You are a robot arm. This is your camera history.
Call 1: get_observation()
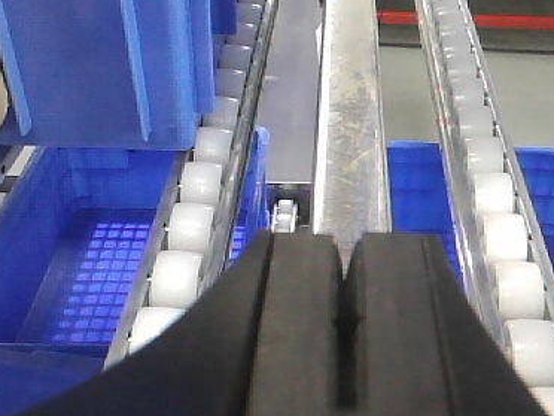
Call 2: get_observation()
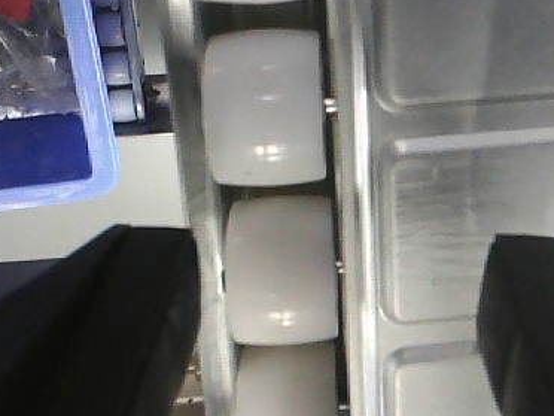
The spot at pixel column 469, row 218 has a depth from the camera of 0.136 metres.
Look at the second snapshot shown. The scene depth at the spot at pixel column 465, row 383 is 0.151 metres.
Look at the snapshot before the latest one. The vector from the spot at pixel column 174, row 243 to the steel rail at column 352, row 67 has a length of 0.187 metres.
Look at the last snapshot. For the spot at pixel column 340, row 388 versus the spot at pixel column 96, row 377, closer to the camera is the spot at pixel column 96, row 377.
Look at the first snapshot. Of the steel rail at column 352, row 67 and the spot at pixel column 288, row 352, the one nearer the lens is the spot at pixel column 288, row 352.
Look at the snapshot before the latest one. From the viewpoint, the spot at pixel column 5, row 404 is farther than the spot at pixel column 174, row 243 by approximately 0.351 metres.
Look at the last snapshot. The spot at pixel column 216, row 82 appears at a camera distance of 0.142 metres.
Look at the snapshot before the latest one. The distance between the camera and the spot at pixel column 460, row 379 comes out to 0.082 metres.
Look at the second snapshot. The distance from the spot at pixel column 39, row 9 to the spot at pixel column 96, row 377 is 0.608 metres.
